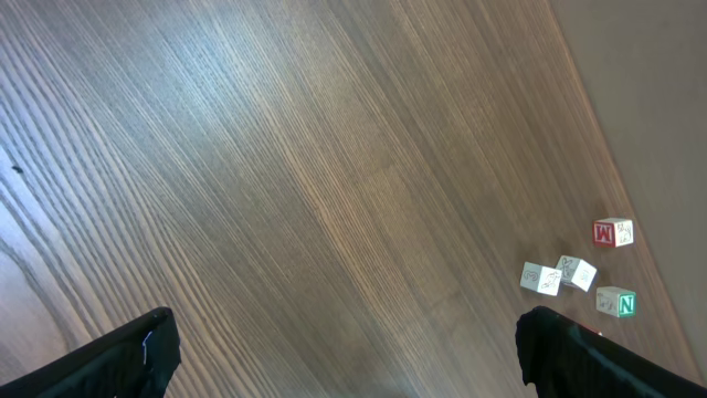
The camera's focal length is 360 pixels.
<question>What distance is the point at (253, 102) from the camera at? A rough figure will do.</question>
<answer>34 centimeters or so.</answer>
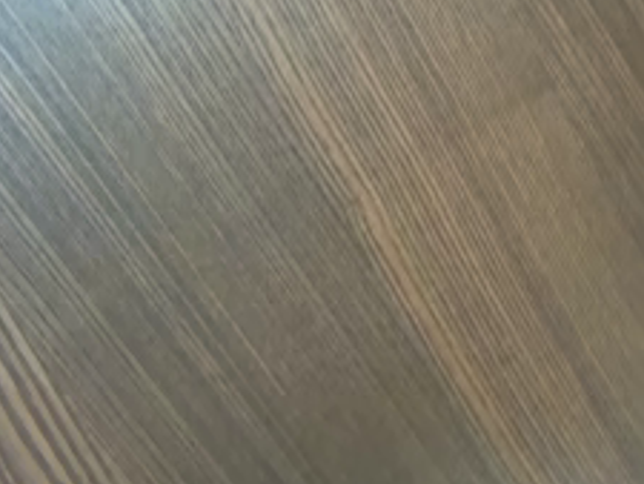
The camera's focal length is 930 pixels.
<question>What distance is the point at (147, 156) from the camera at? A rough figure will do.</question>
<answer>35 centimeters or so.</answer>
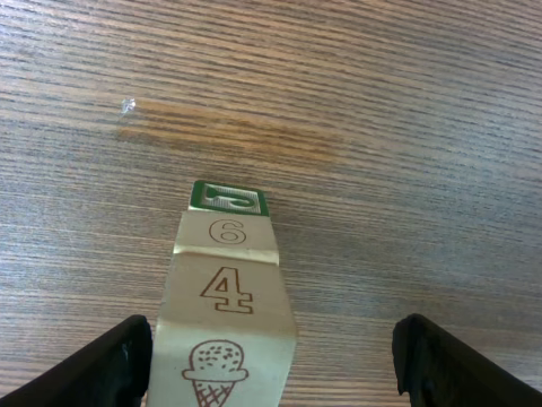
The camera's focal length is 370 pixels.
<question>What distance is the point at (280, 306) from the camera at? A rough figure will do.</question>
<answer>8 centimeters or so.</answer>
